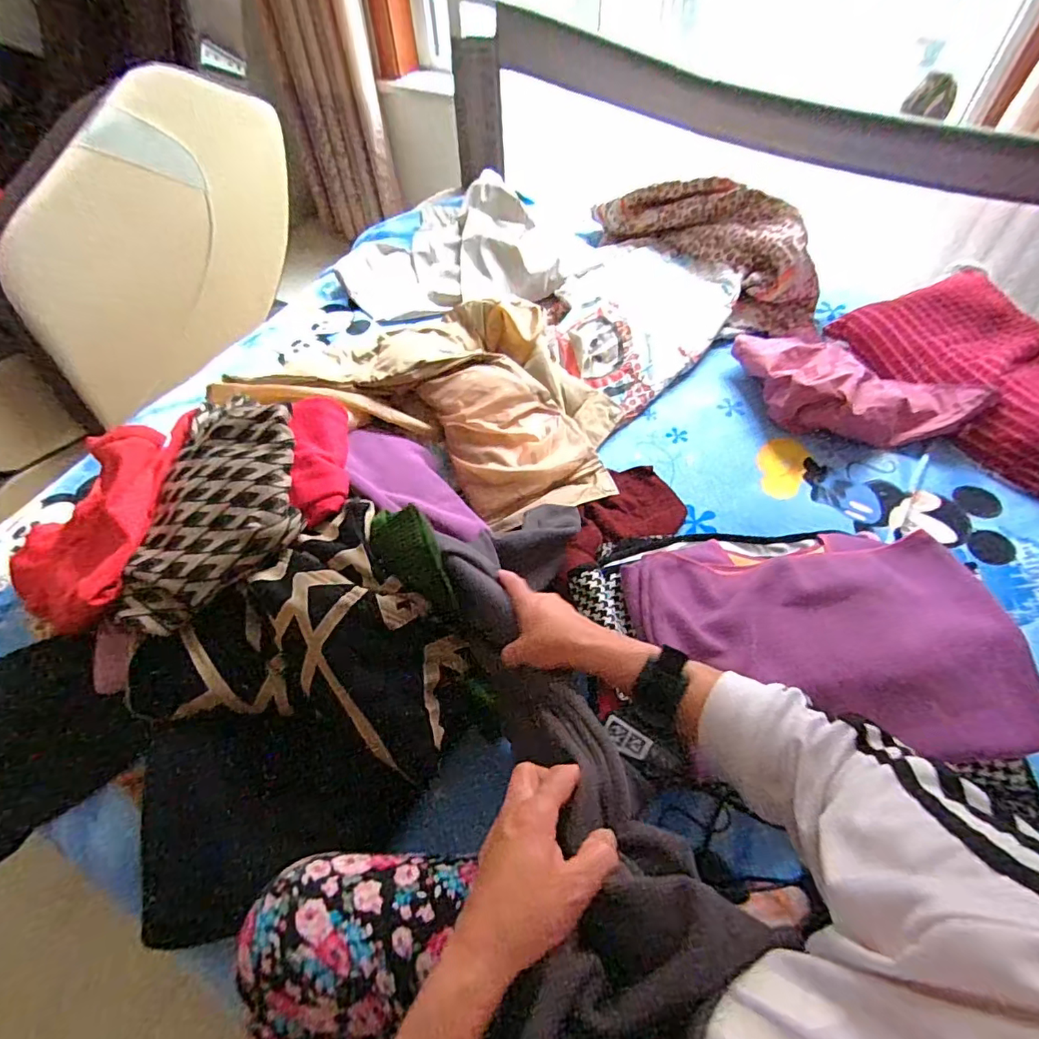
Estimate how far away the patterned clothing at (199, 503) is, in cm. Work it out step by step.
Edge pixels: (272, 404), (168, 635)
Actual size ≈ 30.2 cm
Size in the image = √((272 - 168)² + (635 - 404)²) = 253 px
Focal length ≈ 530 px
Depth = focal length · actual size / size in the image = 530 · 30.2 / 253 = 63.3 cm
